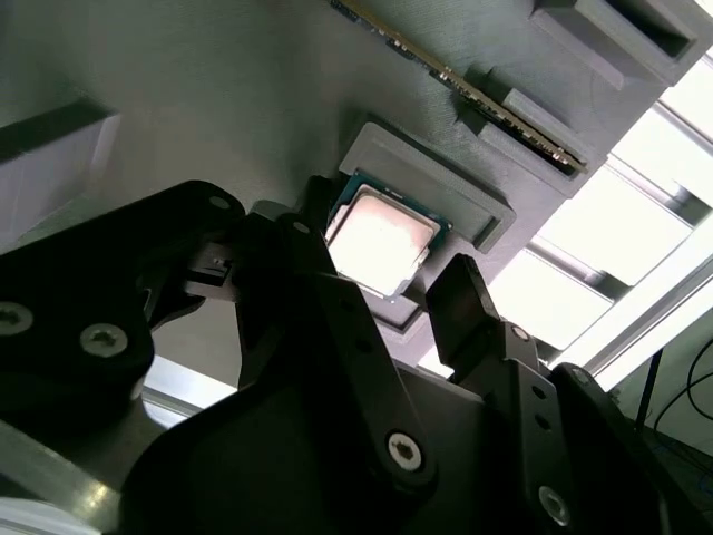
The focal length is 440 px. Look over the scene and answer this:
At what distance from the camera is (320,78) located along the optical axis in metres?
0.132

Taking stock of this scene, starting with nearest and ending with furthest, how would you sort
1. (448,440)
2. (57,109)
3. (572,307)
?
(448,440) < (57,109) < (572,307)

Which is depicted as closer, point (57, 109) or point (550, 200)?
point (57, 109)

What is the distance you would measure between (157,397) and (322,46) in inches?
7.07

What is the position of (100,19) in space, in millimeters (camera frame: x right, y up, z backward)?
(-73, 71, -125)

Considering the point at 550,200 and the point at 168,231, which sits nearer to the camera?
the point at 168,231

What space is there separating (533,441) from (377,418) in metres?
0.031

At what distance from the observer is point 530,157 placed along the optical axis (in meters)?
0.121

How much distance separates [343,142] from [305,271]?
0.202 ft

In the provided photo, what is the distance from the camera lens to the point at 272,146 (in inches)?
5.64

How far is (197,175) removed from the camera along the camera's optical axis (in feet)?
0.488

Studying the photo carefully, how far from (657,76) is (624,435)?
88 mm

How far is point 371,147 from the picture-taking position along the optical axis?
133 mm

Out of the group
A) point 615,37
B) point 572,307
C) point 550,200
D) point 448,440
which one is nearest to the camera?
point 448,440

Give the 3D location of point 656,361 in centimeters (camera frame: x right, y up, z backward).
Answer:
(70.1, -22.5, -101.5)

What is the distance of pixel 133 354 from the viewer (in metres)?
0.065

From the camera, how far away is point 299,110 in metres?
0.137

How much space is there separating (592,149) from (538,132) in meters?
0.017

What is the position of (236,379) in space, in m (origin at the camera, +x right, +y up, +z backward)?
(-0.054, -0.052, -0.199)

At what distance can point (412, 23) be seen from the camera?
12.5 centimetres

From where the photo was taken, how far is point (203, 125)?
140mm

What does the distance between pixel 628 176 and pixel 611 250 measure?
0.097 ft
